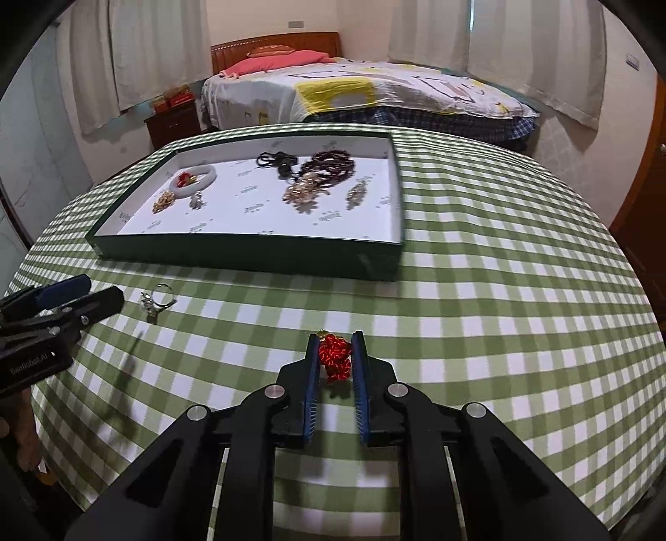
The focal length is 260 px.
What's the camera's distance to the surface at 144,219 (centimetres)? about 24.4 centimetres
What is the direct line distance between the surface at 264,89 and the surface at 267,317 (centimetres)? about 74.6 centimetres
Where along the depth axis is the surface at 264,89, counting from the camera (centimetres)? about 58.5 centimetres
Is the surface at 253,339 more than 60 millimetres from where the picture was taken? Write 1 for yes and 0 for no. 1
